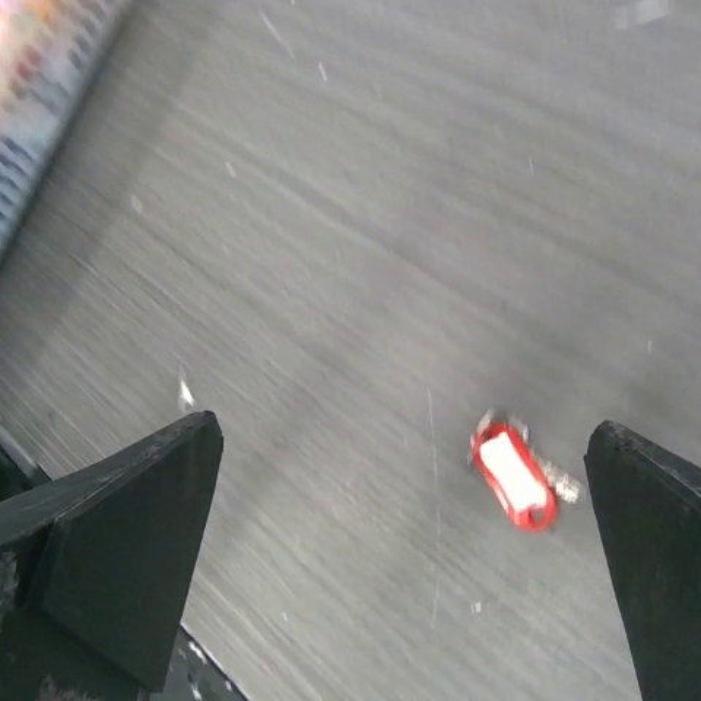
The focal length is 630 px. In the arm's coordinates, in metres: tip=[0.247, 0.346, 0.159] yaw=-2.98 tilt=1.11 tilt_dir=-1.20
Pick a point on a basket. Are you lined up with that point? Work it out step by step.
Basket: pixel (0, 59)
Where the gripper would land if it went straight down: (523, 454)
Gap right in the image ≈ -0.255 m
Gap up in the image ≈ 0.211 m
Image right, in the arm's axes = (cos(yaw), sin(yaw)) = (cos(-2.98), sin(-2.98)) = (-0.987, -0.161)
Image up, in the arm's axes = (-sin(yaw), cos(yaw)) = (0.161, -0.987)
Move = gap right * image right + gap up * image up = -0.255 * (-0.987, -0.161) + 0.211 * (0.161, -0.987) = (0.286, -0.167) m
New position = tip + move = (0.247, 0.346) + (0.286, -0.167) = (0.533, 0.179) m
Distance to move = sqrt(0.286^2 + (-0.167)^2) = 0.331 m
Lined up (within 0.02 m)? 0.331 >= 0.02, so no
